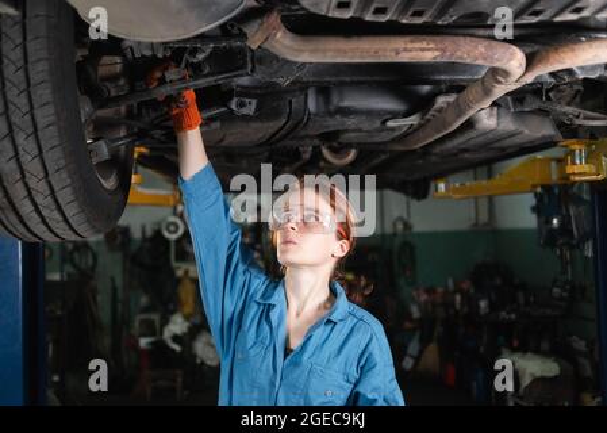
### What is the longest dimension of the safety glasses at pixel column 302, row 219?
Maybe 0.16 meters.

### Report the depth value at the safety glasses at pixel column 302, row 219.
The safety glasses at pixel column 302, row 219 sits about 2.03 meters away.

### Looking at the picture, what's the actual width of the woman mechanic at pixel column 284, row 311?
About 0.38 meters.

